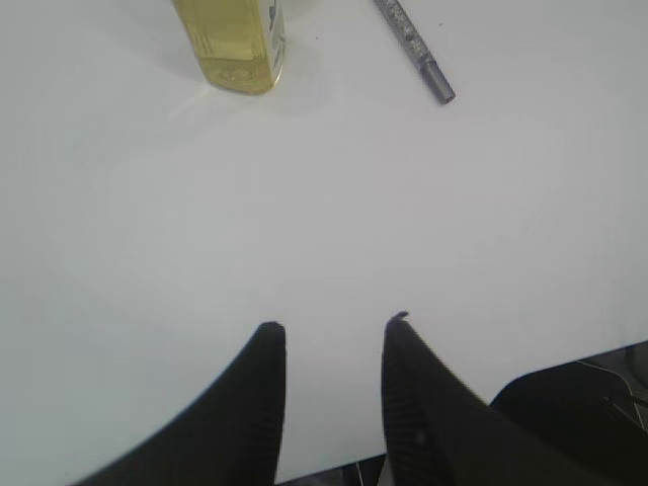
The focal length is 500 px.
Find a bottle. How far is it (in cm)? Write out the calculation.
Location: (235, 46)
Endpoints: (192, 47), (284, 47)
Size in the image = 284 - 192 = 92 px
Real size ≈ 6.7 cm
Distance = focal length × real size / size in the image = 500 × 6.7 / 92 = 36.4 cm
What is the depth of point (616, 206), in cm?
37.5
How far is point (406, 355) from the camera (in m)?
0.10
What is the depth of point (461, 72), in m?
0.40
